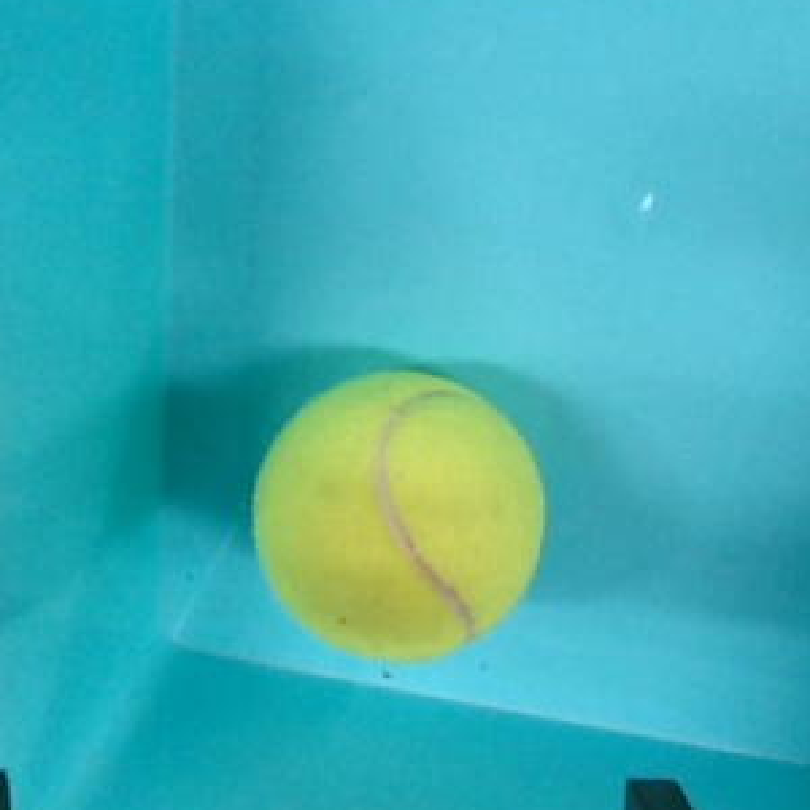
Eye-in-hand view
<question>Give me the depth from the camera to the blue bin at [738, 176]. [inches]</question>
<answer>8.7 inches.</answer>
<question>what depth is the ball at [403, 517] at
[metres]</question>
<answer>0.204 metres.</answer>
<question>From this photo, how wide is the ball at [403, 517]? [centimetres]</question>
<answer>6.0 centimetres.</answer>
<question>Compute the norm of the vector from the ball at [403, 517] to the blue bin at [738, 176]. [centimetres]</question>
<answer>10.2 centimetres.</answer>
